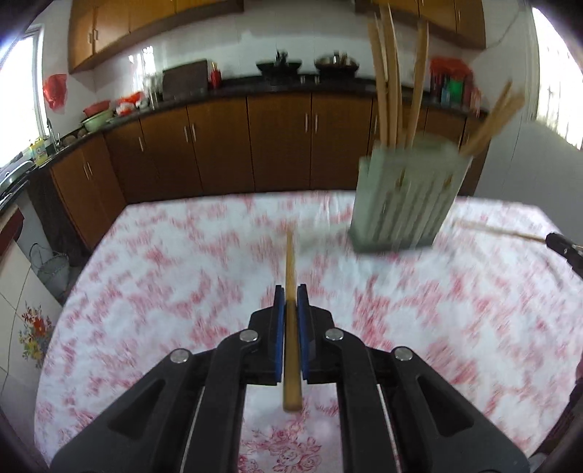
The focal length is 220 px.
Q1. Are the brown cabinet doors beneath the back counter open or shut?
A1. Shut

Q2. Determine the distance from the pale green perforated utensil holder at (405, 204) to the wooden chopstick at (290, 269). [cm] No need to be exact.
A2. Somewhere around 16cm.

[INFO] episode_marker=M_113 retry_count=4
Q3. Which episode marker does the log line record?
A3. The log line records the episode marker M_113.

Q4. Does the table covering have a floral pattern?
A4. Yes, it does.

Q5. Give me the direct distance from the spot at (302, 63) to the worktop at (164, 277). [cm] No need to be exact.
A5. Roughly 182cm.

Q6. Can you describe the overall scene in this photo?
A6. The photo shows a kitchen with brown cabinets and a dark counter running along the walls. In front is a table with a pale floral covering, holding a green container of wooden utensils. Black gripper fingers reach in from the bottom edge around a wooden stick.

